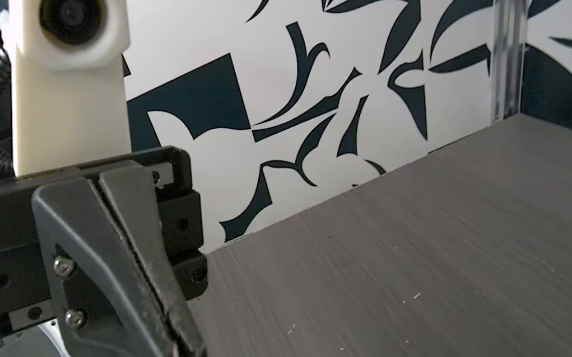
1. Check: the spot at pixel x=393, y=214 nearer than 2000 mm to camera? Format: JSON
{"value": true}
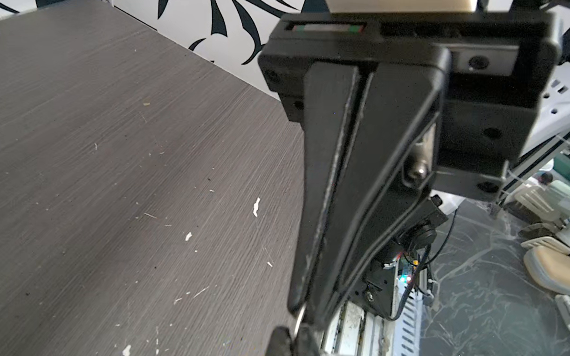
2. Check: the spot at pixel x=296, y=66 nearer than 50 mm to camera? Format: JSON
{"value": false}
